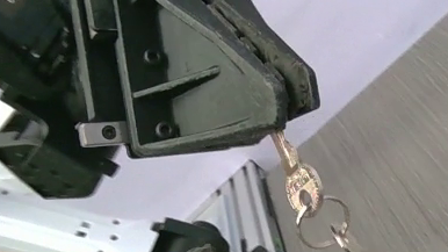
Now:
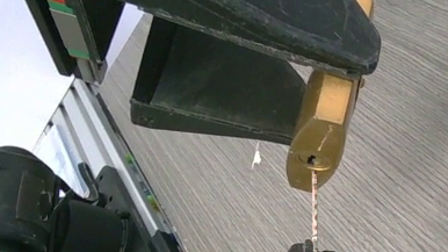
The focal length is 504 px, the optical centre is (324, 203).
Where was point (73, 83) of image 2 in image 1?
[246, 164]
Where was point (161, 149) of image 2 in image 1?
[310, 248]
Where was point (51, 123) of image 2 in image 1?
[219, 192]
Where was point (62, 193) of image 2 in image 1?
out of view
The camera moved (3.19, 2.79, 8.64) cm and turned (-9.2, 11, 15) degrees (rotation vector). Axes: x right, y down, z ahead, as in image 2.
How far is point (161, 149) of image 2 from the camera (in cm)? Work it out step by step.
Match in image 1: (310, 248)
Lens distortion: small
With the camera's turn undone = (310, 248) rotated by (9.2, -11, -15) degrees = (214, 183)
Disparity in x = 214 − 161 = 53 px
Pixels from centre = 214 − 324 = -110 px
Depth = (focal length × move right − pixels from centre × move ahead) ÷ disparity = (504 × 3.19 − (-110) × 8.64) ÷ 53 = (1607.76 − (-950.4)) ÷ 53 = 2558.16 ÷ 53 = 48.3 cm
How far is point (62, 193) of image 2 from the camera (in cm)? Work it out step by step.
Match in image 1: out of view, so can't triangulate
Depth ≈ 42.9 cm
